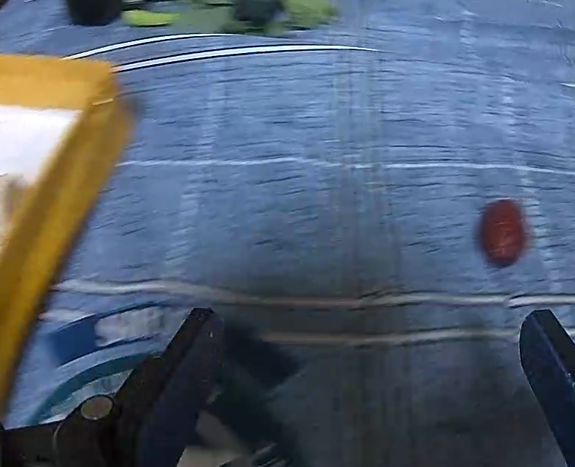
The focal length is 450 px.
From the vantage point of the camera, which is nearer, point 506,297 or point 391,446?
point 391,446

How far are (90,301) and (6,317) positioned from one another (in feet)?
0.12

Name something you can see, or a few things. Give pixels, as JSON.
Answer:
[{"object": "yellow-rimmed white tray", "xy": [9, 211]}]

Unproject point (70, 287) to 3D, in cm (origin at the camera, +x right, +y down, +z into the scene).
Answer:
(-9.5, 2.5, 18.1)

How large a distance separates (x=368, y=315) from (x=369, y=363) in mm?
18

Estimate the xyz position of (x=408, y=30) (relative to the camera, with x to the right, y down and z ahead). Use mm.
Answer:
(74, -128, 259)

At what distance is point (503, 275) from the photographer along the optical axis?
0.16m

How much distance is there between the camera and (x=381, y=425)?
138mm

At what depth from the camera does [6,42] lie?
311 millimetres

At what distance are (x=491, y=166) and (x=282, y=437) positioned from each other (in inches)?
5.85

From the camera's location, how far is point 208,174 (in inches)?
8.25

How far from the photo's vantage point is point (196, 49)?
0.769ft

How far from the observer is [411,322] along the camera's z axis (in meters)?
0.16

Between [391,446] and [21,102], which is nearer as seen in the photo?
[391,446]

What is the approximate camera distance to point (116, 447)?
2.82 inches

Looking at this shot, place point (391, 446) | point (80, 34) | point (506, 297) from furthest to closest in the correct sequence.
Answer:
point (80, 34)
point (506, 297)
point (391, 446)

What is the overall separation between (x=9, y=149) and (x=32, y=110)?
0.096 feet

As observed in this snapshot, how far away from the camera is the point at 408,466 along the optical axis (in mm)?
129
